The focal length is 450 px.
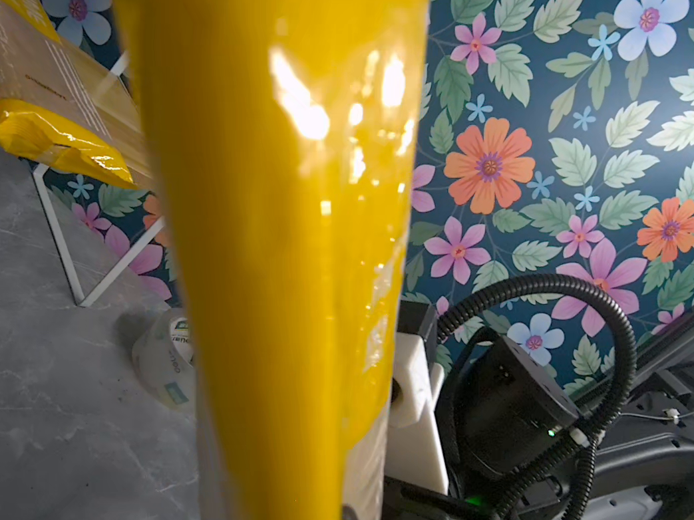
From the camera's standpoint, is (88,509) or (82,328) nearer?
(88,509)

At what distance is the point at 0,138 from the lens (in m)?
0.234

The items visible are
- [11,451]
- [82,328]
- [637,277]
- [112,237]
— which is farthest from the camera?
[637,277]

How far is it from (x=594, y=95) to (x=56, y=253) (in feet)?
2.260

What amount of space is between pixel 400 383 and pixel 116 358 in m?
0.376

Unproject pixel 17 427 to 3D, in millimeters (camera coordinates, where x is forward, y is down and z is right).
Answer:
(305, 117, -246)

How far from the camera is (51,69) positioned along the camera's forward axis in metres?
0.304

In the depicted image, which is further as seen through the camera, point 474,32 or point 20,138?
point 474,32

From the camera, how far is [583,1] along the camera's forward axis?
1.928 ft

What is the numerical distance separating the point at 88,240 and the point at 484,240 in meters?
0.541

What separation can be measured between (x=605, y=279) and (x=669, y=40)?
299 mm

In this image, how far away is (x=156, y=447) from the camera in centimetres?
40.4

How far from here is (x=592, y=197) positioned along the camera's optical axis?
0.660 meters

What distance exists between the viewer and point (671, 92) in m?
0.625

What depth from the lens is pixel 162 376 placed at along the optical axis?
44.8 cm

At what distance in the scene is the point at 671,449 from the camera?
0.431 metres

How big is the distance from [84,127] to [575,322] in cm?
70.1

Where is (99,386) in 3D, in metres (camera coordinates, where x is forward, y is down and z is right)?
(0.398, 0.113, -0.236)

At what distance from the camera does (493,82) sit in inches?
23.93

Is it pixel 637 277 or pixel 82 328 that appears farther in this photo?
pixel 637 277

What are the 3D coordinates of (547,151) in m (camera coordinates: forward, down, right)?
(0.639, -0.135, 0.268)

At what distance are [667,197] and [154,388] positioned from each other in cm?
71.0

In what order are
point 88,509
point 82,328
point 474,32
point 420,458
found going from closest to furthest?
point 420,458 → point 88,509 → point 82,328 → point 474,32
